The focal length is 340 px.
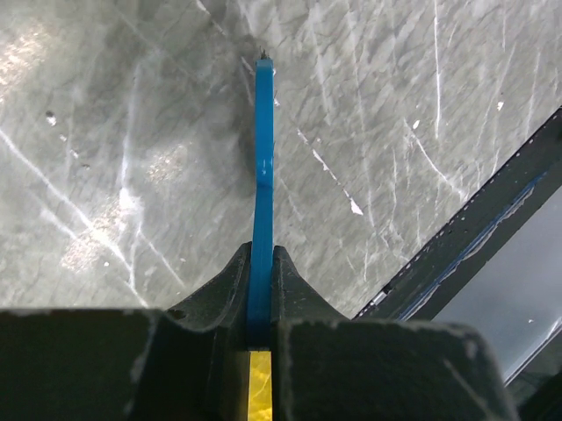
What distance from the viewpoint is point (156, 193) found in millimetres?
221

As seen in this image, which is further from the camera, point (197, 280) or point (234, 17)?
point (197, 280)

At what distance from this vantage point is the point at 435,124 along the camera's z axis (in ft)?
0.992

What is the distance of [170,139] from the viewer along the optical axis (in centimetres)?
21.0

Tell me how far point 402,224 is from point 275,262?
0.841 ft

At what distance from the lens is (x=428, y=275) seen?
397 millimetres

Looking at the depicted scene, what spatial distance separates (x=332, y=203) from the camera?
28.9 centimetres

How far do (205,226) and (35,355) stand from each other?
0.216 metres

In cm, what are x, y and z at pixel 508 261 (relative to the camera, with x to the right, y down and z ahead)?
(31.5, 6.8, 46.8)

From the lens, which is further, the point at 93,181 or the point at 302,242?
the point at 302,242

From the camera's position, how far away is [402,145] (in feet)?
0.969

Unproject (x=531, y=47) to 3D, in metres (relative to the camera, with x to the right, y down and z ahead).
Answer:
(0.232, -0.152, 0.313)

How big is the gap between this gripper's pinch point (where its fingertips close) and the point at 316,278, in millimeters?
180

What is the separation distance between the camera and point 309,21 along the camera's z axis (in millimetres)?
216

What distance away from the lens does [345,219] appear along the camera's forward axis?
0.304m

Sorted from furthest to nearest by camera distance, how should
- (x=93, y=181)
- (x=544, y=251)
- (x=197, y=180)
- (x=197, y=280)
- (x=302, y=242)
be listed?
1. (x=544, y=251)
2. (x=302, y=242)
3. (x=197, y=280)
4. (x=197, y=180)
5. (x=93, y=181)

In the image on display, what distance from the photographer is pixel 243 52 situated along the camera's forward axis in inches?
8.16

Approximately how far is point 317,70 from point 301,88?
0.052 ft

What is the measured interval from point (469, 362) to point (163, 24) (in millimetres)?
206

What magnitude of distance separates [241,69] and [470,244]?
1.117ft

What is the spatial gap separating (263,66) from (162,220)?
0.408 ft

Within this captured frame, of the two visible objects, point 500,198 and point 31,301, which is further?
point 500,198

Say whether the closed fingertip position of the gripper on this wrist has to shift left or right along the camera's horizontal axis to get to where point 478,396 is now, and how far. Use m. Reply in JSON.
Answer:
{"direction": "right", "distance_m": 0.025}

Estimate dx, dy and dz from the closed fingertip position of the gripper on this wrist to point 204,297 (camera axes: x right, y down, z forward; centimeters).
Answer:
(-1.3, 0.4, -6.4)

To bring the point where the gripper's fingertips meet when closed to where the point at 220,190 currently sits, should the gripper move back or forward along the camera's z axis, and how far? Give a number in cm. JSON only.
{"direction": "forward", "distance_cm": 9.1}

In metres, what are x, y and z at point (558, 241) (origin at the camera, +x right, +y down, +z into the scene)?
(0.420, 0.044, 0.512)

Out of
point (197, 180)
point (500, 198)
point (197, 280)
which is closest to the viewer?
point (197, 180)
